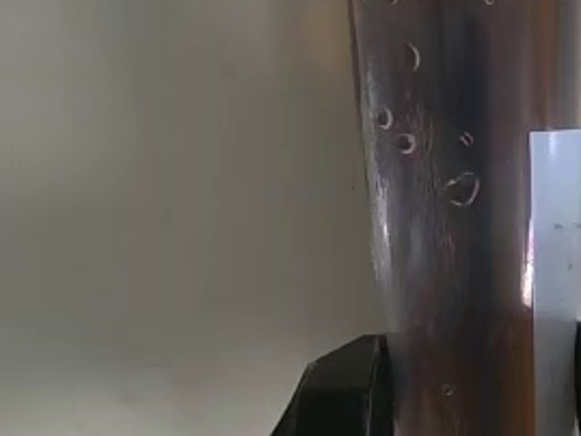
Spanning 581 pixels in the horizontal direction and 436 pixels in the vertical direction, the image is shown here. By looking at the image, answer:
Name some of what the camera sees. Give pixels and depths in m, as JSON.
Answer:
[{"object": "dark tube", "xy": [474, 305], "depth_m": 0.087}]

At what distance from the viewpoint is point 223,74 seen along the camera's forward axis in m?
0.115

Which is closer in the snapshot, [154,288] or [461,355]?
[461,355]

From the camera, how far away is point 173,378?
0.123m

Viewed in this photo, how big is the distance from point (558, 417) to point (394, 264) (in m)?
0.025

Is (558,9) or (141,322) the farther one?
(141,322)

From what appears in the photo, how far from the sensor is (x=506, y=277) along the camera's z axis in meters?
0.087

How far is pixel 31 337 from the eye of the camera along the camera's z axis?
0.127 meters

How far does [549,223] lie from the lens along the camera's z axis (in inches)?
3.42

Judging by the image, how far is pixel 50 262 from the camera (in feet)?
0.407

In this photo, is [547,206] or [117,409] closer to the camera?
[547,206]

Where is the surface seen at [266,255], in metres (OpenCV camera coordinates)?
(-0.003, 0.005, 0.117)

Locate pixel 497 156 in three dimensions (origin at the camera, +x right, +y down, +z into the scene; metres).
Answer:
(0.021, -0.006, 0.085)

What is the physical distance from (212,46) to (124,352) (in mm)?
44

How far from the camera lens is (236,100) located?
0.379 ft

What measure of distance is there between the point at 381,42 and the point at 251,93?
30mm

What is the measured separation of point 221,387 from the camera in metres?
0.122
